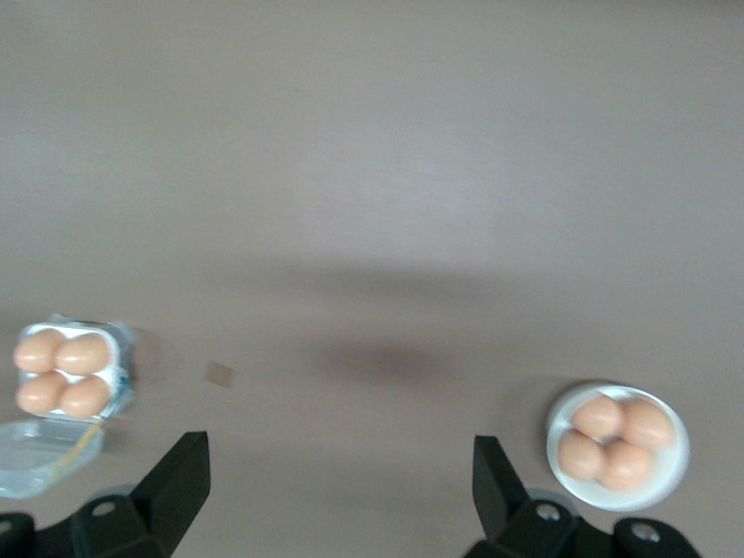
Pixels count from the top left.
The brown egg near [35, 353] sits 42.8 cm from the gripper's fingertips.
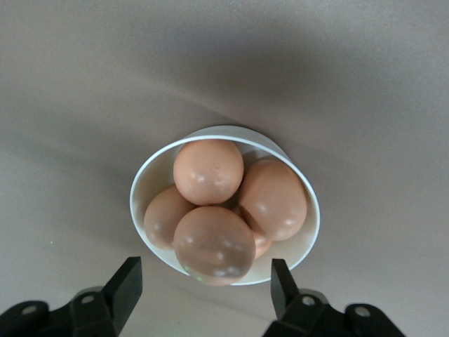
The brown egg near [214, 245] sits 3.1 cm from the gripper's fingertips.
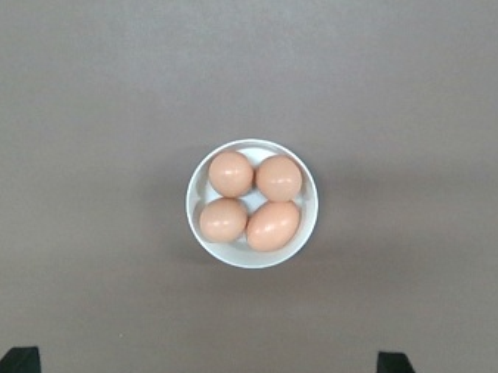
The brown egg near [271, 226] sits 35.4 cm from the gripper's fingertips.
